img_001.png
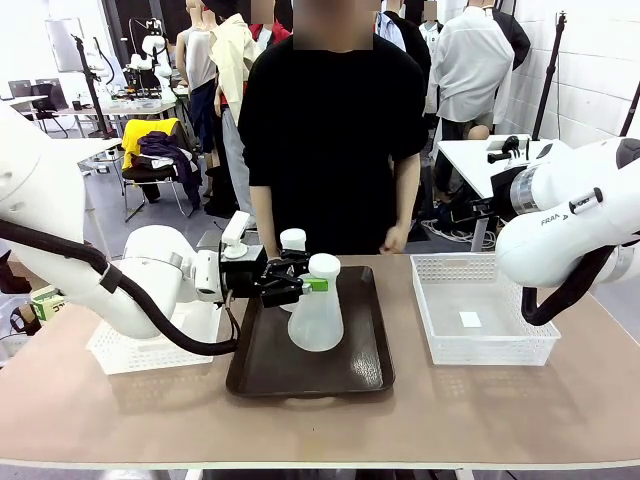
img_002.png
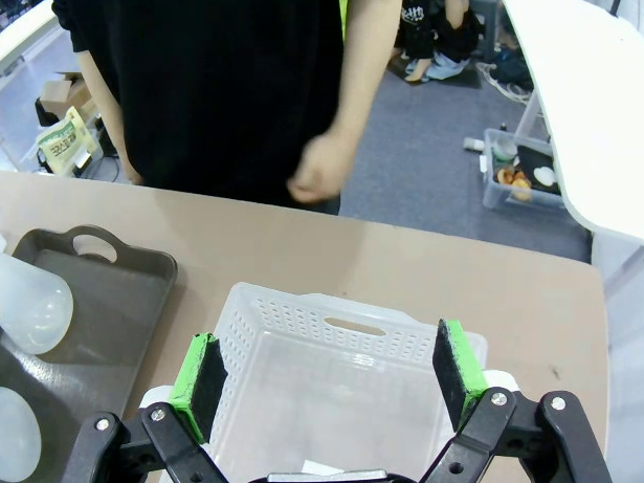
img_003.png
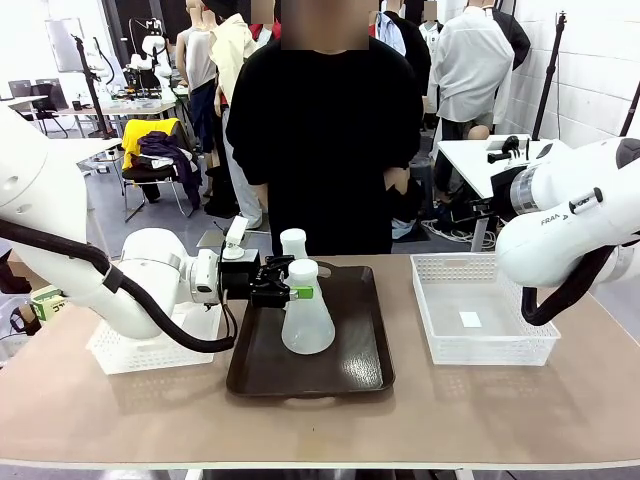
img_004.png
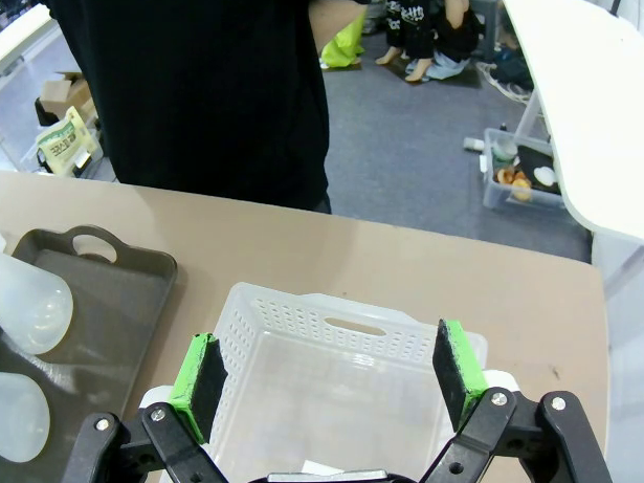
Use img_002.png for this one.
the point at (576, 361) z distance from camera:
13 inches
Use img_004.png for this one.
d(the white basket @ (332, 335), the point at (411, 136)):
65 inches
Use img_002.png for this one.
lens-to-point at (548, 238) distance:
56 inches
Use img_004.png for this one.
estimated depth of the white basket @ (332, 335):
13 inches
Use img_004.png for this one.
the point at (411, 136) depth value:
71 inches
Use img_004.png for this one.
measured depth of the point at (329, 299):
12 inches
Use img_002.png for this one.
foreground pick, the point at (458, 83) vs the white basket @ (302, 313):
The white basket @ (302, 313)
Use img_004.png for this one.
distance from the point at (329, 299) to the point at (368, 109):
71 inches
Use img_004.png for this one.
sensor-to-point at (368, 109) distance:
76 inches
